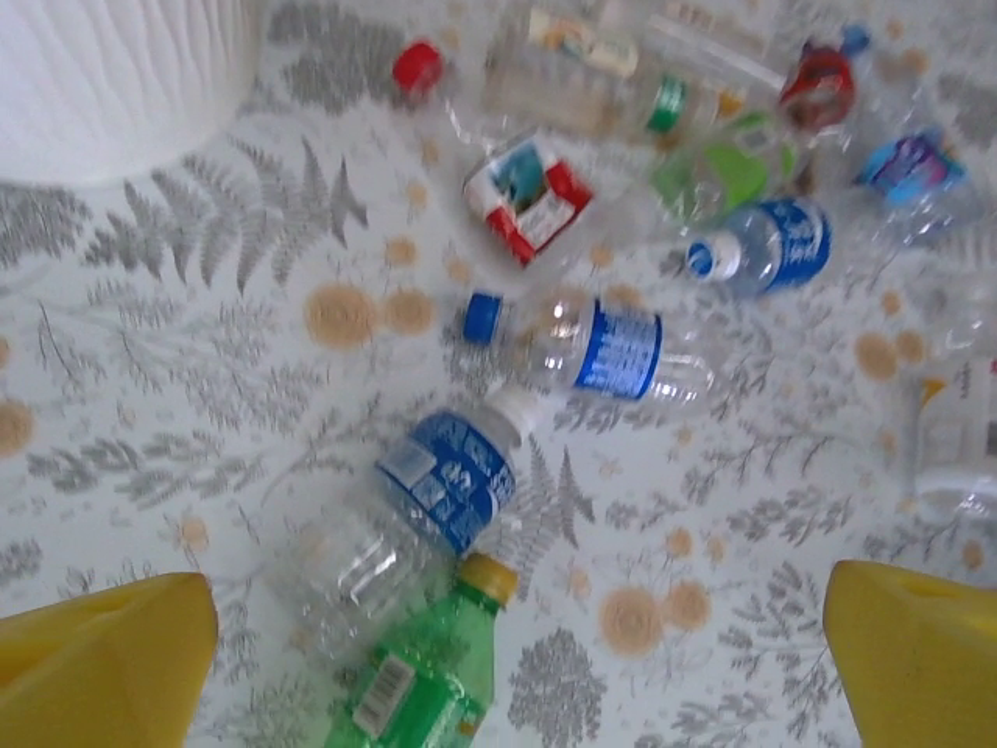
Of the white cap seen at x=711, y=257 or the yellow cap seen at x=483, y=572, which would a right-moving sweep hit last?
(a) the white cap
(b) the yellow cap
a
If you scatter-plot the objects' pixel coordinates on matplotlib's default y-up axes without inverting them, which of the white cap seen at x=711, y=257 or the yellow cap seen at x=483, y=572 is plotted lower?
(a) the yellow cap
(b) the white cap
b
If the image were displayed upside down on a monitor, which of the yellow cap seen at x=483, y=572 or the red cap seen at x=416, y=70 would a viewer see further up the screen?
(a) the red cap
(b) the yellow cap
b
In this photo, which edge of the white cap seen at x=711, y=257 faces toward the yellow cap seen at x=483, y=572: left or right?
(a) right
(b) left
b
